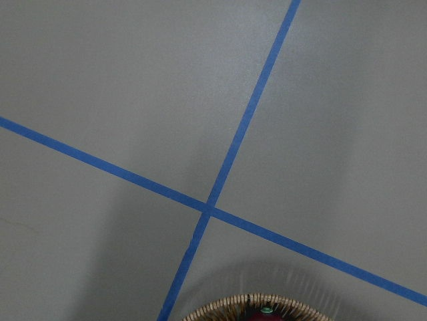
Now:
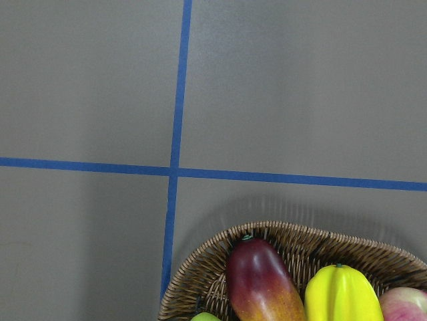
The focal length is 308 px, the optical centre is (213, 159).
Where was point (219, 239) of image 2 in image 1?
[236, 302]
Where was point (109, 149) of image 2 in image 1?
[151, 164]
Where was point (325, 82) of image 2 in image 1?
[391, 171]
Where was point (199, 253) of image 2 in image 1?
[211, 309]
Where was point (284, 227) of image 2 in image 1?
[310, 314]
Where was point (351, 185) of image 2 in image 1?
[388, 288]
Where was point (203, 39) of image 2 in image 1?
[279, 88]
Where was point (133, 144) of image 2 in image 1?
[177, 167]
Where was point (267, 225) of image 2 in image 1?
[292, 304]
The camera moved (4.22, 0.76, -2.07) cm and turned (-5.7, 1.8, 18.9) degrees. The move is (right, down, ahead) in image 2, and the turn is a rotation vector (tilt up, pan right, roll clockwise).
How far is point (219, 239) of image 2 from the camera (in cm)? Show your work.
Match in image 1: (236, 302)
Lens distortion: small
With the camera's turn undone = (236, 302) rotated by (5.7, -1.8, -18.9) degrees = (264, 254)
Disparity in x = 264 - 219 = 45 px
Pixels from centre = 264 - 213 = 51 px
Depth = (focal length * move right - pixels from centre * move ahead) / disparity = (308 * 4.22 - 51 * (-2.07)) / 45 = (1299.76 - (-105.57)) / 45 = 1405.33 / 45 = 31.2 cm
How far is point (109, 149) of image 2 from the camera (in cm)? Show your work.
Match in image 1: (151, 164)
Lens distortion: small
With the camera's turn undone = (151, 164) rotated by (5.7, -1.8, -18.9) degrees = (141, 155)
Disparity in x = 141 - 109 = 32 px
Pixels from centre = 141 - 213 = -72 px
Depth = (focal length * move right - pixels from centre * move ahead) / disparity = (308 * 4.22 - (-72) * (-2.07)) / 32 = (1299.76 - 149.04) / 32 = 1150.72 / 32 = 36.0 cm
